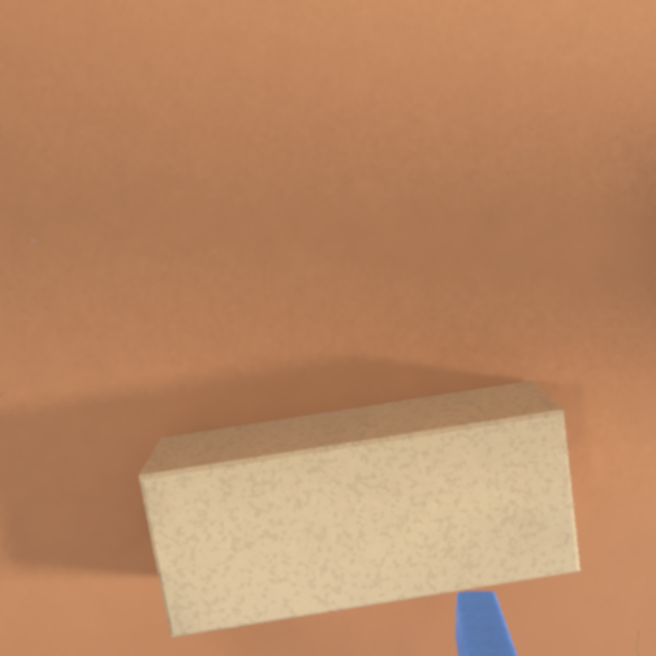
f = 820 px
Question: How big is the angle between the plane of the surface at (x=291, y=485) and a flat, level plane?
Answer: 0 deg

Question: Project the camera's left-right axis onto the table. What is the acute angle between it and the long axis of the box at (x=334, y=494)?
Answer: 9 deg

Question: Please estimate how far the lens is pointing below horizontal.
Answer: 81 deg

